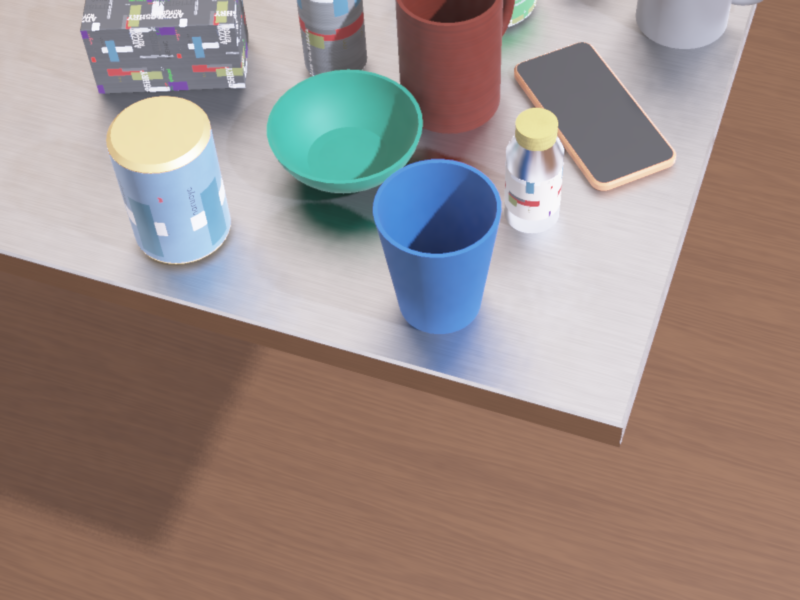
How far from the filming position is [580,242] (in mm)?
1028

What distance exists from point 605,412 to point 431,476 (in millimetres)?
738

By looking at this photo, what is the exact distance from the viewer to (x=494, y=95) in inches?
43.03

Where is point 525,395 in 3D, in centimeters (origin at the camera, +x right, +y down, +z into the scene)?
(8.7, 6.6, 94.9)

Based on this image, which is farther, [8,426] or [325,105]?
[8,426]

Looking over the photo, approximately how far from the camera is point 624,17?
1.17 meters

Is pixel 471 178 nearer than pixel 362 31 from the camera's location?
Yes

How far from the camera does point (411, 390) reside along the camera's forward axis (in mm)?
1731

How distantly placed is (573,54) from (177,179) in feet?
1.22

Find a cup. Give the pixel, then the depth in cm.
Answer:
(438, 225), 98.3 cm

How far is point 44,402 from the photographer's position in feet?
5.72

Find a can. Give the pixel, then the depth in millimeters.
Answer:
[169, 178], 951 millimeters

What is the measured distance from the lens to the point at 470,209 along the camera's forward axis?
0.96 metres

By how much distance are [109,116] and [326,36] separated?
19.3 cm

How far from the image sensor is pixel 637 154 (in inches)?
42.02

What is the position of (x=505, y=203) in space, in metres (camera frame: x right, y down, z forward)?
(0.080, -0.073, 1.032)

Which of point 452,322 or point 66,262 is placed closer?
point 452,322

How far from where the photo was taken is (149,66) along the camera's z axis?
111.9 cm

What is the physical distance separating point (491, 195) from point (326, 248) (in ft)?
0.53
